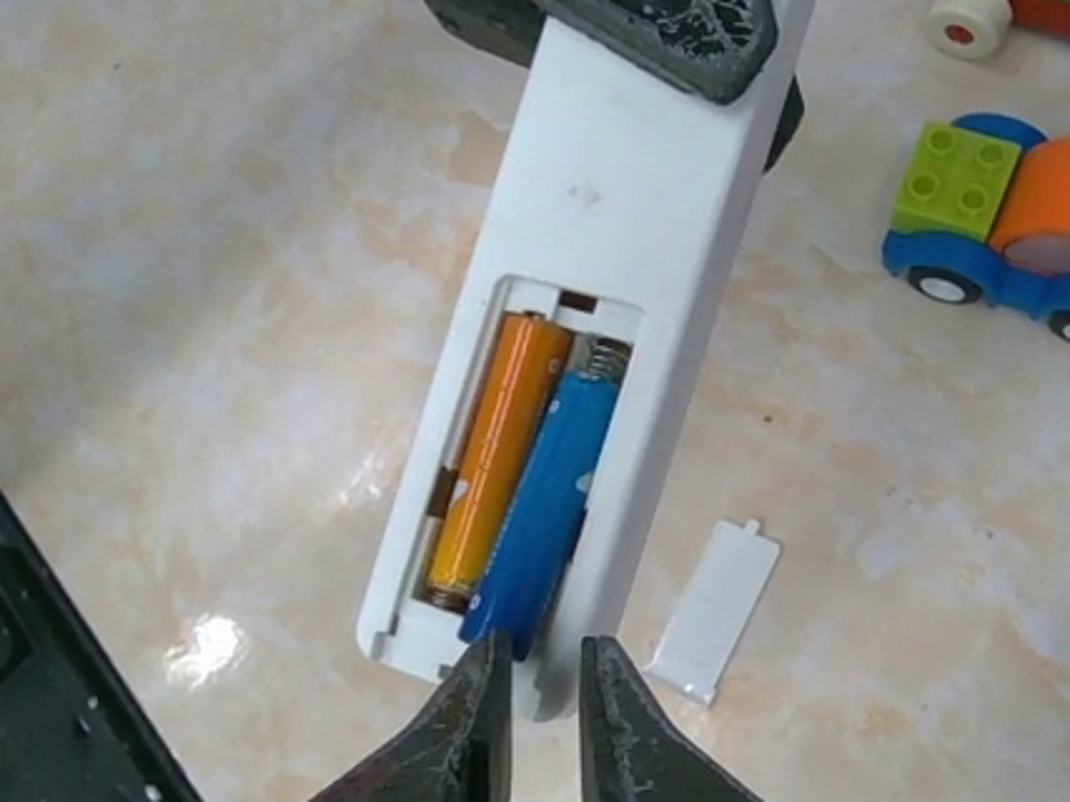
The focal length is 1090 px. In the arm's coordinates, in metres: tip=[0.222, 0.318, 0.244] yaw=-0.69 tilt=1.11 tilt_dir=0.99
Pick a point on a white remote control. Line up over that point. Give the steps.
White remote control: at (645, 204)
Where the gripper would land: (556, 664)
Gap right in the image ≈ 0.016 m
Gap up in the image ≈ 0.064 m
Image right, in the arm's axes = (cos(yaw), sin(yaw)) = (cos(-0.69), sin(-0.69)) = (0.771, -0.637)
Image up, in the arm's axes = (-sin(yaw), cos(yaw)) = (0.637, 0.771)
Move = gap right × image right + gap up × image up = 0.016 × (0.771, -0.637) + 0.064 × (0.637, 0.771) = (0.053, 0.039) m
Goal = tip + move = (0.222, 0.318) + (0.053, 0.039) = (0.275, 0.357) m
Length of the move = √(0.053² + 0.039²) = 0.066 m
Lined up before the move (within 0.02 m)? 0.066 ≥ 0.02, so no
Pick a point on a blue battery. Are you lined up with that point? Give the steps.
Blue battery: at (550, 492)
Where the gripper would land: (556, 664)
Gap right in the image ≈ 0.001 m
Gap up in the image ≈ 0.024 m
Image right, in the arm's axes = (cos(yaw), sin(yaw)) = (cos(-0.69), sin(-0.69)) = (0.771, -0.637)
Image up, in the arm's axes = (-sin(yaw), cos(yaw)) = (0.637, 0.771)
Move = gap right × image right + gap up × image up = 0.001 × (0.771, -0.637) + 0.024 × (0.637, 0.771) = (0.016, 0.018) m
Goal = tip + move = (0.222, 0.318) + (0.016, 0.018) = (0.238, 0.336) m
Length of the move = √(0.016² + 0.018²) = 0.024 m
Lined up (within 0.02 m)? 0.024 ≥ 0.02, so no
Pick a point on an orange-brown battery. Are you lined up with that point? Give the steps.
Orange-brown battery: at (494, 442)
Where the gripper would land: (556, 664)
Gap right in the image ≈ -0.008 m
Gap up in the image ≈ 0.032 m
Image right, in the arm's axes = (cos(yaw), sin(yaw)) = (cos(-0.69), sin(-0.69)) = (0.771, -0.637)
Image up, in the arm's axes = (-sin(yaw), cos(yaw)) = (0.637, 0.771)
Move = gap right × image right + gap up × image up = -0.008 × (0.771, -0.637) + 0.032 × (0.637, 0.771) = (0.014, 0.030) m
Goal = tip + move = (0.222, 0.318) + (0.014, 0.030) = (0.236, 0.348) m
Length of the move = √(0.014² + 0.030²) = 0.033 m
Lined up (within 0.02 m)? 0.033 ≥ 0.02, so no
